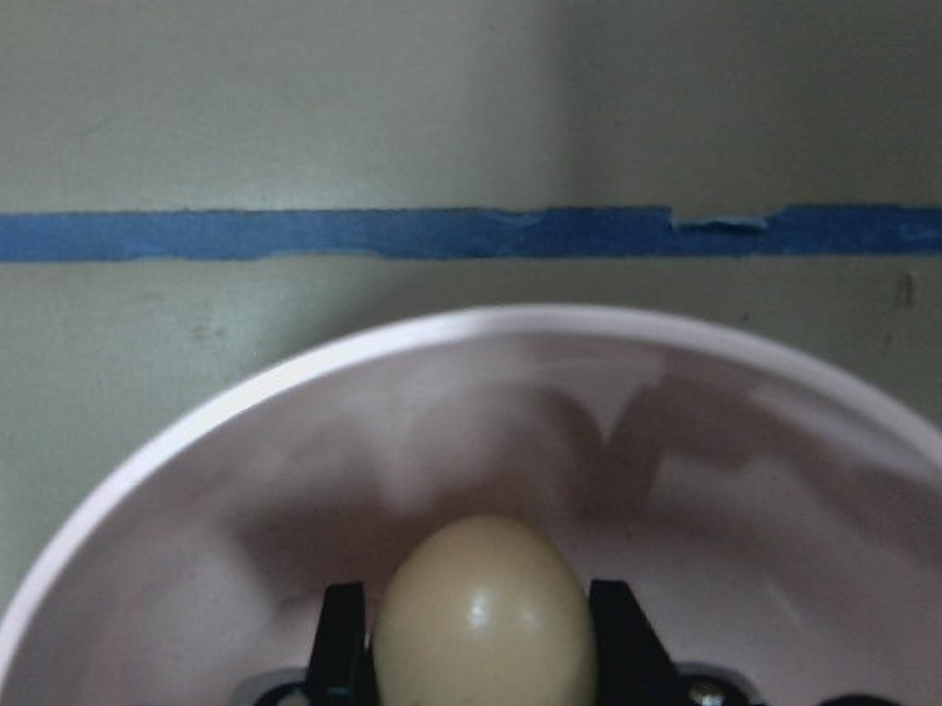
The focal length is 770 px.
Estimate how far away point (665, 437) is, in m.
0.151
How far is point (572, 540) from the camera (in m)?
0.159
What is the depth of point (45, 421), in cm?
16.4
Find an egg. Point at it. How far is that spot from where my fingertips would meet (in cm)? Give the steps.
Where the fingertips would meet: pixel (474, 630), depth ≈ 16.0 cm
Egg: pixel (482, 643), depth ≈ 13.1 cm
Forward = object depth - fingertip depth = 13.1 - 16.0 = -2.9 cm
Right of the fingertips ≈ -0.1 cm
Down from the fingertips ≈ -0.9 cm
Straight-line distance = √(forward² + right² + down²) = √((-2.9)² + (-0.1)² + (-0.9)²) = 3.0 cm
